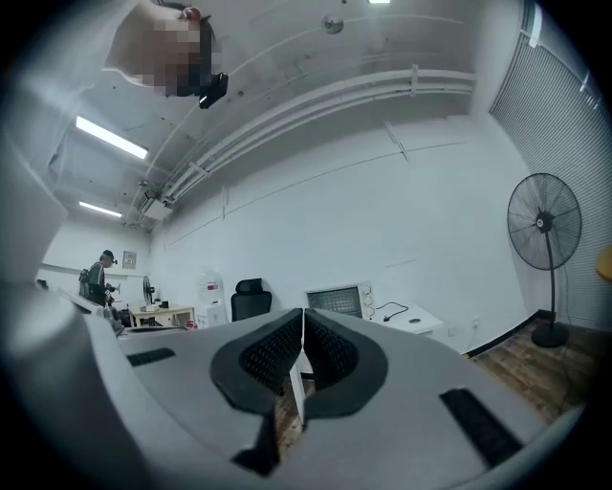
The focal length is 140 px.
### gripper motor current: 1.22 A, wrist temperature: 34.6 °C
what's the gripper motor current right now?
1.22 A

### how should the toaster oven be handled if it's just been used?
let it cool before touching it

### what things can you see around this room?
there's a standing fan, a black office chair, a toaster oven, a water dispenser, a wooden table and a couple of people.

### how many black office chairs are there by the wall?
there's just one black office chair.

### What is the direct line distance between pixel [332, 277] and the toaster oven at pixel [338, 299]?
0.9 ft

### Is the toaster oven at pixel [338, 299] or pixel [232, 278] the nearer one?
The toaster oven at pixel [338, 299]

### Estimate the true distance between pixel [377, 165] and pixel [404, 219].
2.0 ft

